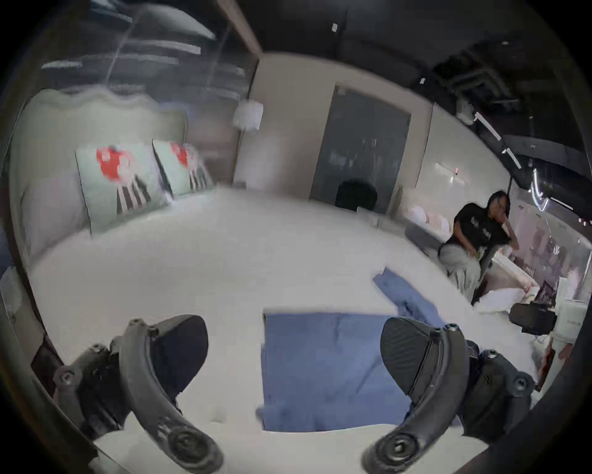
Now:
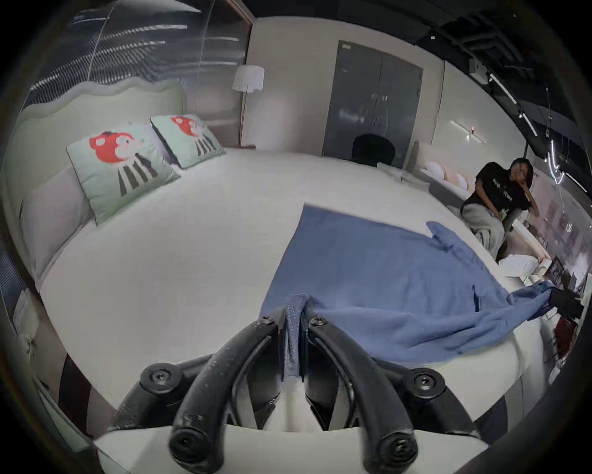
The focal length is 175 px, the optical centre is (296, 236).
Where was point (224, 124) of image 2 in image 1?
[220, 157]
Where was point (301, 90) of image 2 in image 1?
[295, 132]
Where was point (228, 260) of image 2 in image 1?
[198, 286]
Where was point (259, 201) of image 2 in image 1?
[235, 238]
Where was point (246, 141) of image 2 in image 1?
[239, 176]
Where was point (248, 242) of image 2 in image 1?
[217, 273]
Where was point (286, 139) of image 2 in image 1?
[277, 178]
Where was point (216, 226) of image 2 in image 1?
[194, 256]
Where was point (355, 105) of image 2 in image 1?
[344, 150]
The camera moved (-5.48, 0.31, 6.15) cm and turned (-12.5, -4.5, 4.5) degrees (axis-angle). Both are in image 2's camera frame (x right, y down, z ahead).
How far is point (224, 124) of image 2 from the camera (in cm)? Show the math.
Same point in image 1: (220, 157)
Lens distortion: too large to triangulate
Depth ≈ 192.4 cm
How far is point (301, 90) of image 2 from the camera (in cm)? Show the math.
Same point in image 1: (295, 132)
Lens distortion: too large to triangulate
Depth ≈ 205.5 cm
